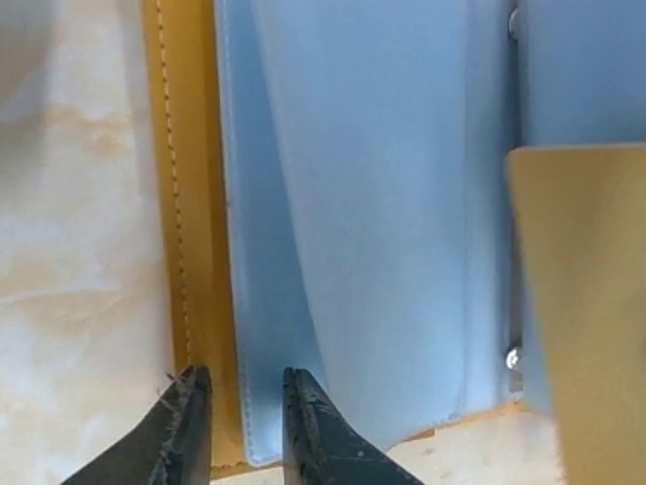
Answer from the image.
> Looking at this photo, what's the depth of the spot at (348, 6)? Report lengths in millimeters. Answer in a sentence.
From the lens, the spot at (348, 6) is about 147 mm away.
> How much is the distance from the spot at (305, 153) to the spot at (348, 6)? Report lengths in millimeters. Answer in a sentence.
The distance from the spot at (305, 153) to the spot at (348, 6) is 29 mm.
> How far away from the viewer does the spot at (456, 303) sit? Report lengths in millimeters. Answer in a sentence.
The image puts the spot at (456, 303) at a depth of 168 mm.
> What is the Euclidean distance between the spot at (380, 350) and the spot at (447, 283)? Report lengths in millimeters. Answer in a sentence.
The Euclidean distance from the spot at (380, 350) to the spot at (447, 283) measures 21 mm.
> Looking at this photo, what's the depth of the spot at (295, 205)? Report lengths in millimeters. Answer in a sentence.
From where the picture was taken, the spot at (295, 205) is about 149 mm away.
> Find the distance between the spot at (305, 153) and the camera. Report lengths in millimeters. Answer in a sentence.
From the lens, the spot at (305, 153) is about 148 mm away.
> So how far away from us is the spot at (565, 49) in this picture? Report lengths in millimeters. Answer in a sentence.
From the lens, the spot at (565, 49) is about 149 mm away.
